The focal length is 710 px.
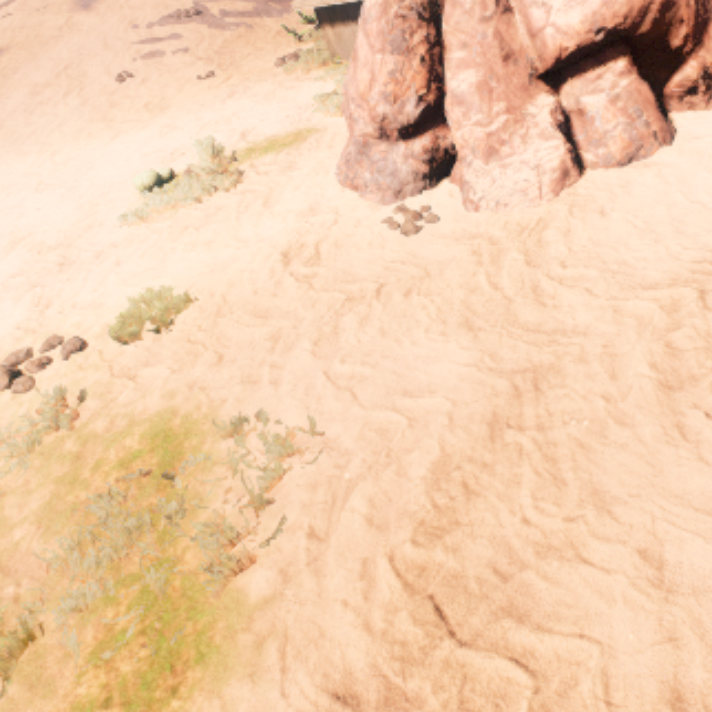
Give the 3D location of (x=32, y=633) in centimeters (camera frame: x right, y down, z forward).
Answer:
(-127, 108, 318)

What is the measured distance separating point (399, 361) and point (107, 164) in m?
7.46

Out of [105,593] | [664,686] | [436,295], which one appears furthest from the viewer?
[436,295]

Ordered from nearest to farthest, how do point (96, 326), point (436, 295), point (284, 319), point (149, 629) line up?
1. point (149, 629)
2. point (436, 295)
3. point (284, 319)
4. point (96, 326)

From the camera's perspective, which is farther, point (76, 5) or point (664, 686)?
point (76, 5)

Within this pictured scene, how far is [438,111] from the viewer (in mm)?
5535

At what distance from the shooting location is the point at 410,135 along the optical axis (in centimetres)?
557

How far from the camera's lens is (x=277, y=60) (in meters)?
12.2

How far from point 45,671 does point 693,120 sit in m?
5.27

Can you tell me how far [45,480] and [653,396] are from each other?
316cm

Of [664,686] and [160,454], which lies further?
[160,454]

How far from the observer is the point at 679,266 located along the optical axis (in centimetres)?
365

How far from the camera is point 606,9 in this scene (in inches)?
183

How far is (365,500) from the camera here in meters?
3.11

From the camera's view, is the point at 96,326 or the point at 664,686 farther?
the point at 96,326

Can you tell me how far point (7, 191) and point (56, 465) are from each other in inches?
290

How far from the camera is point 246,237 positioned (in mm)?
6096

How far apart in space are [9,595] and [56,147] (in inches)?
380

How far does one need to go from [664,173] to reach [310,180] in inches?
132

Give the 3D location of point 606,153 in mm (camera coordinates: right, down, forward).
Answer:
(1854, -1498, 4885)

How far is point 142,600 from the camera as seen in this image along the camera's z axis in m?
3.13

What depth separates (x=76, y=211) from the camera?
837cm

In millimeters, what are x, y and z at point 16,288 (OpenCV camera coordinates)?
(-3016, -665, 6800)
